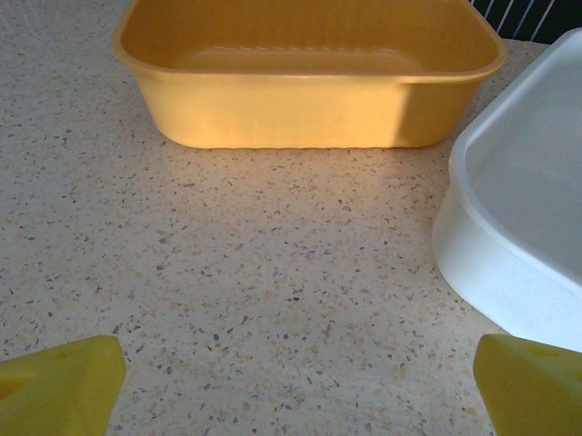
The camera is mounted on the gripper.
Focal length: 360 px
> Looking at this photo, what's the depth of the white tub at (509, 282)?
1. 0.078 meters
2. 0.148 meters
2
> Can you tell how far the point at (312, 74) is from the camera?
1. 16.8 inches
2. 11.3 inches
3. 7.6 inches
3
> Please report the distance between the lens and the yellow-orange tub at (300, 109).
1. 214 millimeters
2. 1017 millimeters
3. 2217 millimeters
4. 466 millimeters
1
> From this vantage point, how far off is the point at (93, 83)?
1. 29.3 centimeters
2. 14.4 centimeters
1
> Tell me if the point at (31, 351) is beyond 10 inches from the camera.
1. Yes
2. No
2
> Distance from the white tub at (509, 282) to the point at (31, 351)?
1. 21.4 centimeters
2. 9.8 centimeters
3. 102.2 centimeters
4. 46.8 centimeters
1
